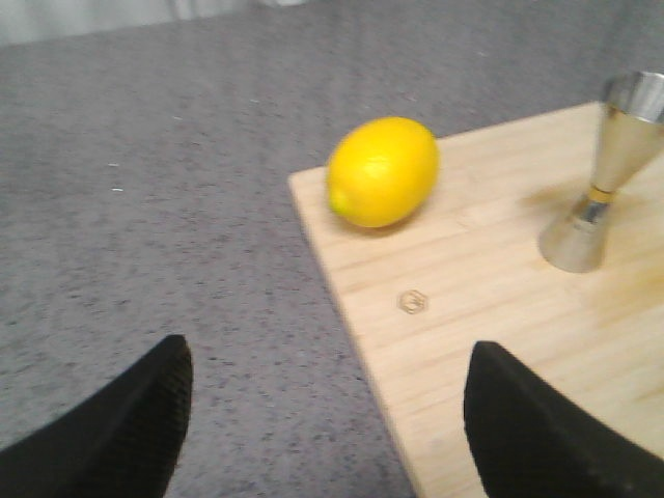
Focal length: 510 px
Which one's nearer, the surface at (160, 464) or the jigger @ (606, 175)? The surface at (160, 464)
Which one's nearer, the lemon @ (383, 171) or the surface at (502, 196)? The lemon @ (383, 171)
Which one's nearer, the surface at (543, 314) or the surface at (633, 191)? The surface at (543, 314)
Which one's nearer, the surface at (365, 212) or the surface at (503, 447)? The surface at (503, 447)
